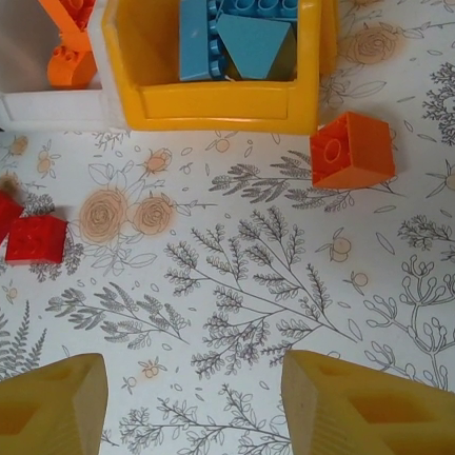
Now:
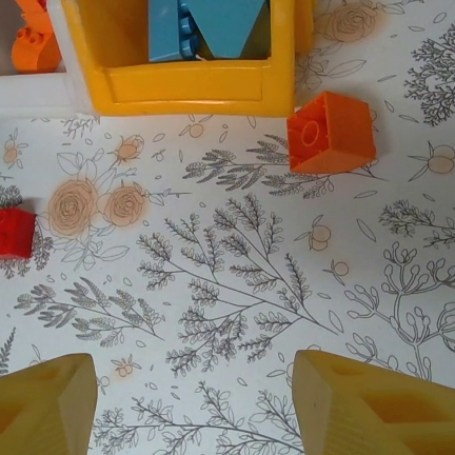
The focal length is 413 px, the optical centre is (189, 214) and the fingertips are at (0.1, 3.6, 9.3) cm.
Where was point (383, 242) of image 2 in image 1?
[402, 255]
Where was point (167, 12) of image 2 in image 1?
[198, 34]
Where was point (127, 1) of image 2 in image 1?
[160, 24]
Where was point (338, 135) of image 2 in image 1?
[359, 152]
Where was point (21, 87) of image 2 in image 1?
[57, 102]
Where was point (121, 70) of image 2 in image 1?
[154, 88]
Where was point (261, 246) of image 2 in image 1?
[284, 257]
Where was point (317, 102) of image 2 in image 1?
[339, 122]
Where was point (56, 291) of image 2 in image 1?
[86, 295]
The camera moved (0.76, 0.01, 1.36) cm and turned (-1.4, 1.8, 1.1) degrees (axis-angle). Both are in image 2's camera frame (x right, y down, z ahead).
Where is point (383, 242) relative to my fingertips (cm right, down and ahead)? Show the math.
Match in image 1: (402, 255)
Lens distortion: small
Corrected for the turn = (402, 255) rotated by (1.4, -1.8, -1.1) degrees = (386, 240)
Parallax in x = 386 - 383 = 3 px, too small to triangulate
Depth: about 20.0 cm
Right of the camera = (x - centre x) * depth / focal length = (383 - 189) * 20.0 / 413 = 9.4 cm
Down from the camera = (y - centre y) * depth / focal length = (242 - 214) * 20.0 / 413 = 1.4 cm
From the fingertips = (right, down, depth) - fingertips = (9.4, 1.4, 20.0) - (0.1, 3.6, 9.3) = (9.3, -2.2, 10.7) cm
Between the fingers? no
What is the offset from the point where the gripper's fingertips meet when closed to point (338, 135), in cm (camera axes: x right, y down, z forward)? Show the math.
Match in image 1: (359, 152)
Lens distortion: small
Corrected for the turn = (359, 152) rotated by (1.4, -1.8, -1.1) degrees = (343, 139)
Parallax in x = 343 - 338 = 5 px, too small to triangulate
Depth: about 19.3 cm
Right of the camera = (x - centre x) * depth / focal length = (338 - 189) * 19.3 / 413 = 7.0 cm
Down from the camera = (y - centre y) * depth / focal length = (135 - 214) * 19.3 / 413 = -3.7 cm
From the fingertips = (right, down, depth) - fingertips = (7.0, -3.7, 19.3) - (0.1, 3.6, 9.3) = (6.9, -7.3, 10.0) cm
Between the fingers? no
